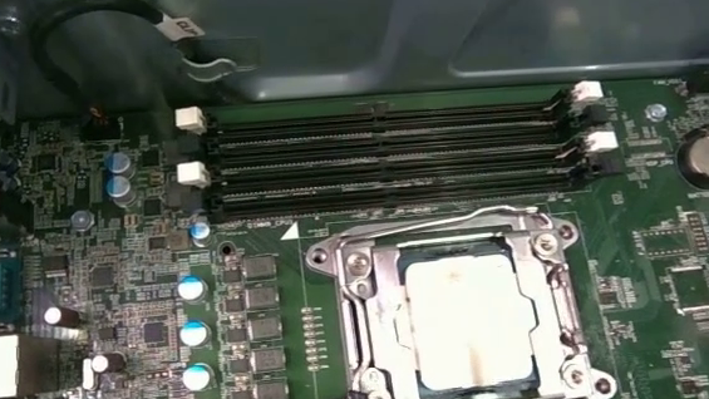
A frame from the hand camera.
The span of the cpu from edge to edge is 4.4cm.
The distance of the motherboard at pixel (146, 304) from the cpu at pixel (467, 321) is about 11.1cm.
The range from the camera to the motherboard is 17.2cm.
